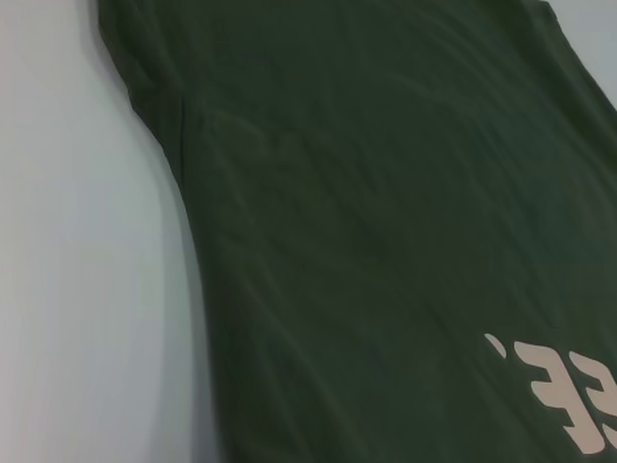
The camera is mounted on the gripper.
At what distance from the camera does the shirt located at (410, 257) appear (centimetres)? 36.3 centimetres, roughly.
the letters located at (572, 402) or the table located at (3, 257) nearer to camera Should be the table.
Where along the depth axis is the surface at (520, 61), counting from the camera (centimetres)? Roughly 65.1 centimetres.
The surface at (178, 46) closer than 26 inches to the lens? yes
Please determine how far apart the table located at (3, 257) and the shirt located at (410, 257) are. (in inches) It's about 7.3 inches.
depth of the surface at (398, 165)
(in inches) Around 16.2 inches.
